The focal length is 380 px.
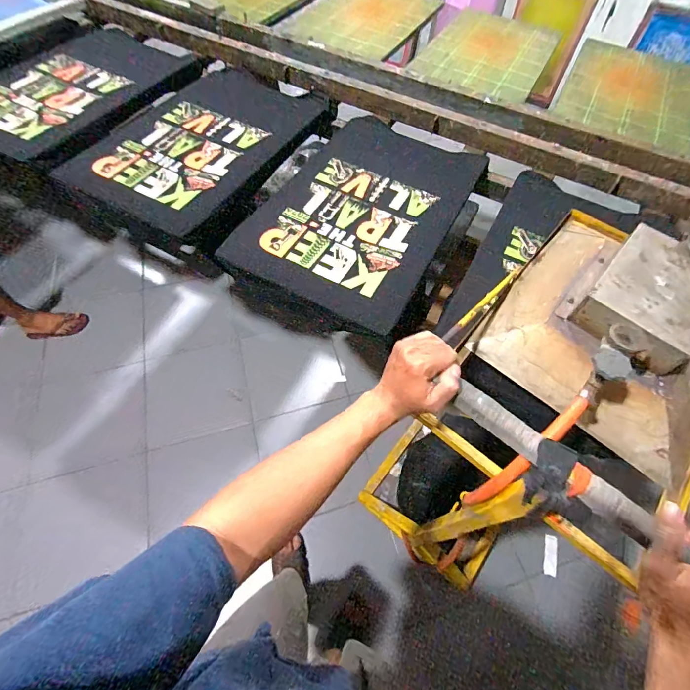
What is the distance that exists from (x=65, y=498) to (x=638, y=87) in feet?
7.569

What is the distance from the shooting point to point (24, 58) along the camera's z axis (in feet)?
3.818

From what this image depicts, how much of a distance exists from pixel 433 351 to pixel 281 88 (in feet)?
3.593

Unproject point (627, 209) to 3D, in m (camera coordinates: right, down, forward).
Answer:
(0.740, -0.353, 0.946)

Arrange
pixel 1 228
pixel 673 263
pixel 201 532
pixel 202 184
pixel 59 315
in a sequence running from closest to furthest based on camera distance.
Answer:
pixel 201 532, pixel 673 263, pixel 202 184, pixel 1 228, pixel 59 315

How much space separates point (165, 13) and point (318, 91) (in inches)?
26.57

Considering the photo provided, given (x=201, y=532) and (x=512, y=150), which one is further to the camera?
(x=512, y=150)

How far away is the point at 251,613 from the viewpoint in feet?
2.309

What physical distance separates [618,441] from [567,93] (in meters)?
1.114

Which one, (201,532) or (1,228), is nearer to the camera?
(201,532)

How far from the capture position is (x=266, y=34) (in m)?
1.219

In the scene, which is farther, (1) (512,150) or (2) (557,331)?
(1) (512,150)

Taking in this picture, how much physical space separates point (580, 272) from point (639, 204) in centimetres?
49.6

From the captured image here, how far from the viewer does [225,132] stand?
40.02 inches

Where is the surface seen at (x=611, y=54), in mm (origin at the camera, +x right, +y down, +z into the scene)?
(908, -986, 1207)

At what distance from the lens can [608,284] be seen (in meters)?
0.544

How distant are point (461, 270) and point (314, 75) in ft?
2.682

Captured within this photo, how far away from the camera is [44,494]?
1321mm

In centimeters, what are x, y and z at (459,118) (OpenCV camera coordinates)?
(32.3, -63.2, 102.1)

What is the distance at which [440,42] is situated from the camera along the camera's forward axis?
1315 mm

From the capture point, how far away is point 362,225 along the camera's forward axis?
2.791ft

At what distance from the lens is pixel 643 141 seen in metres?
1.021

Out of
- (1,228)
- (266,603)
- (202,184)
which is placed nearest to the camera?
(266,603)
